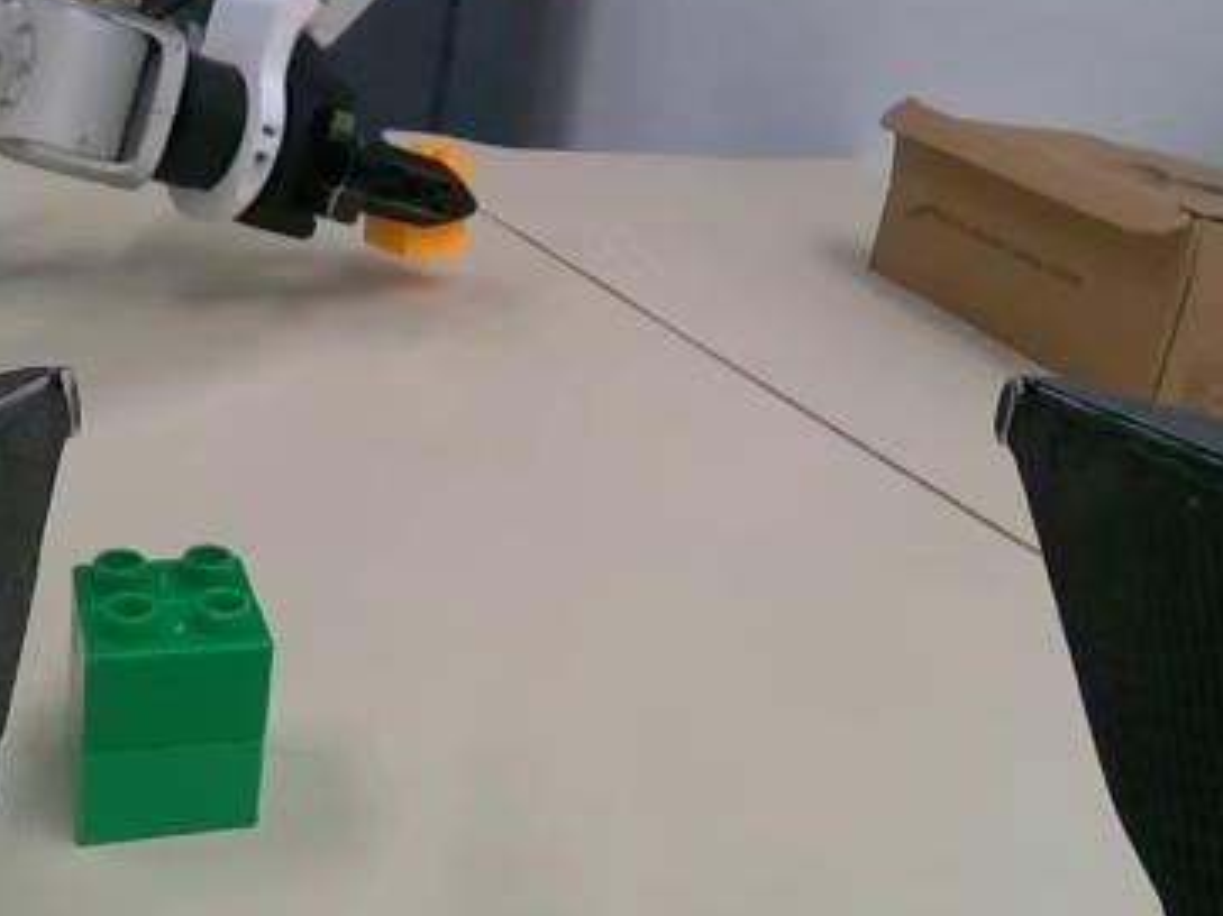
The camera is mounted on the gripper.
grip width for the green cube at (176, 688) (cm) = 3.2
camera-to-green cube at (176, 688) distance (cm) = 22.0
